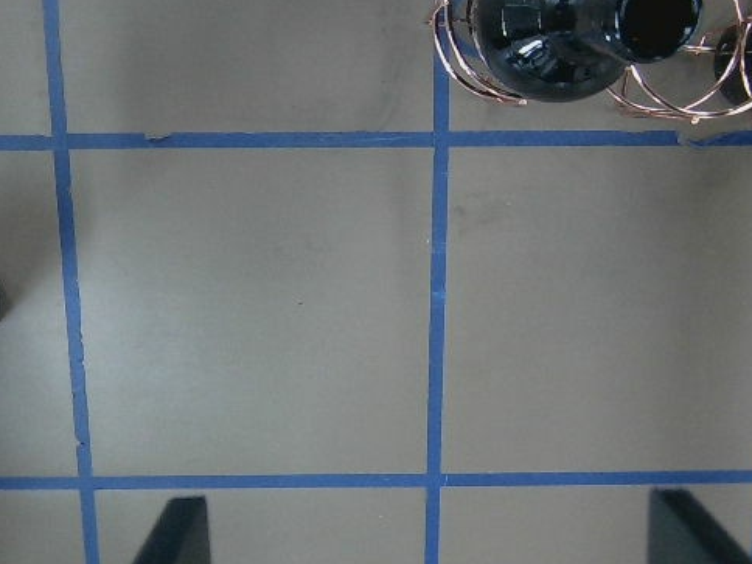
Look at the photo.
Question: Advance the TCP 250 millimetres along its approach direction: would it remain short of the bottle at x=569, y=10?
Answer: no

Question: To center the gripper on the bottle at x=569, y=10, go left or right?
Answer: Right, as far as I can tell.

